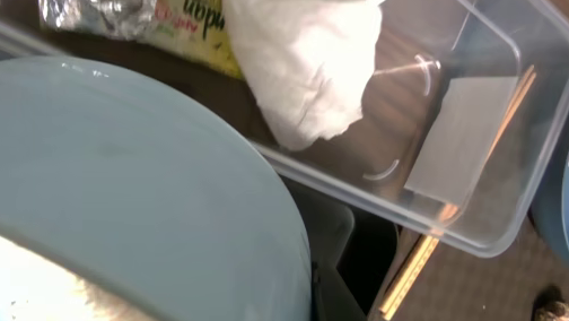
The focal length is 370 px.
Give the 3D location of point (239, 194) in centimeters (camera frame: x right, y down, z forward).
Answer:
(-0.9, 0.7, 7.7)

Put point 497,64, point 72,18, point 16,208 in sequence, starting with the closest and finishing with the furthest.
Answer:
point 16,208, point 72,18, point 497,64

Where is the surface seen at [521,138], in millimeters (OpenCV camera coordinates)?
(135, -12, 201)

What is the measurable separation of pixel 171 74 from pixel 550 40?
21.5 centimetres

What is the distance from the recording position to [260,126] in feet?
0.779

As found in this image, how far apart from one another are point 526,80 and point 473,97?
0.036 meters

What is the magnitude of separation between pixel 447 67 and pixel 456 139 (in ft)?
0.205

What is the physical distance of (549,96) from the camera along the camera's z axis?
19.5 cm

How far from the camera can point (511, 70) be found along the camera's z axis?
221mm

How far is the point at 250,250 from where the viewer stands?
0.072 m

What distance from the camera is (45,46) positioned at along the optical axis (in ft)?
0.635

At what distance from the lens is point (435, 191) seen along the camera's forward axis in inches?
9.56

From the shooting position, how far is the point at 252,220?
7.6 centimetres

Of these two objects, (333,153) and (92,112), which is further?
(333,153)

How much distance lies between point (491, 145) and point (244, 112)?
0.504ft

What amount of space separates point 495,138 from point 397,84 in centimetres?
7.9

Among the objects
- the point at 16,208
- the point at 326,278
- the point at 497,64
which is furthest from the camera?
the point at 497,64

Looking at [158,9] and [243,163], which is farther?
[158,9]

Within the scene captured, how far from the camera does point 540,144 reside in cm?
19.0

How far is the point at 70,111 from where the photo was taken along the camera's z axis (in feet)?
0.228

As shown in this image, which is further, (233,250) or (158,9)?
(158,9)

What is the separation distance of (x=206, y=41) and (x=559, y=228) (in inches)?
11.59

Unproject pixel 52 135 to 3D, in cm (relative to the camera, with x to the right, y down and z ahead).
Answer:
(-4.0, -0.4, 6.4)
